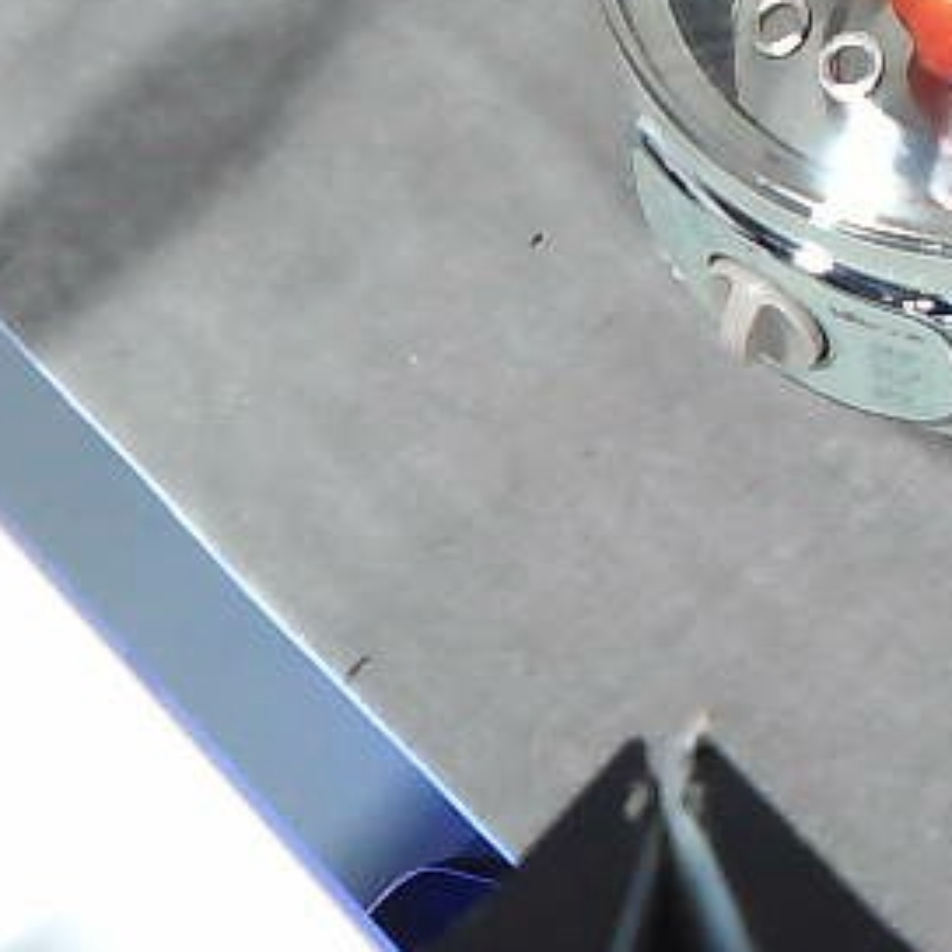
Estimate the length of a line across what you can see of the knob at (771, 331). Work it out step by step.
True size ≈ 3.8 cm
Endpoints: (703, 283), (817, 364)
Apparent size = √((817 - 703)² + (364 - 283)²) = 140 px
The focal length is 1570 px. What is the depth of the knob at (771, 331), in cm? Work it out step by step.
Depth = focal length · true size / apparent size = 1570 · 3.8 / 140 = 42.6 cm
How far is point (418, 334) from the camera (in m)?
0.545
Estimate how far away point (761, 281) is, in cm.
40.7
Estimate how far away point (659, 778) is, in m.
0.121
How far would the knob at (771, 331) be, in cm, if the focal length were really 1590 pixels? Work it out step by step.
Depth = focal length · true size / apparent size = 1590 · 3.8 / 140 = 43.2 cm
